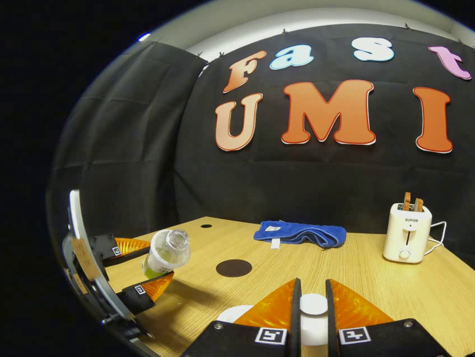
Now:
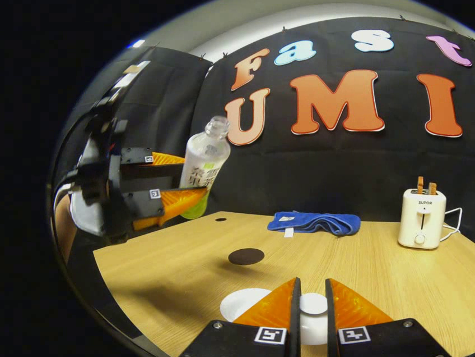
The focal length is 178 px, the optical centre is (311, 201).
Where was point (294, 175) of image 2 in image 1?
[282, 184]
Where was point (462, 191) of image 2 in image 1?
[448, 206]
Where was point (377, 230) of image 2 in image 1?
[362, 242]
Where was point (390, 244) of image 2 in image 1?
[375, 257]
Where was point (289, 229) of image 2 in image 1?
[275, 240]
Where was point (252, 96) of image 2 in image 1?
[244, 100]
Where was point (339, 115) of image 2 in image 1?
[331, 126]
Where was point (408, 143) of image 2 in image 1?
[397, 158]
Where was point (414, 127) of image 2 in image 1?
[405, 142]
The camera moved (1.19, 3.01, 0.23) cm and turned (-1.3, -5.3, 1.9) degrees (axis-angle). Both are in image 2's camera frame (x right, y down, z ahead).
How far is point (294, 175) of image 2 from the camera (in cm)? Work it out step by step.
In image 1: (282, 184)
Lens distortion: small
Without the rotation = (282, 184) rotated by (1.3, 5.3, -1.9) degrees = (298, 181)
Disparity in y = 181 - 175 = 6 px, too small to triangulate
Estimated depth: about 69.9 cm
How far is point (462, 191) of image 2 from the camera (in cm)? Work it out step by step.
In image 1: (448, 206)
Lens distortion: too large to triangulate
Estimated depth: about 44.5 cm
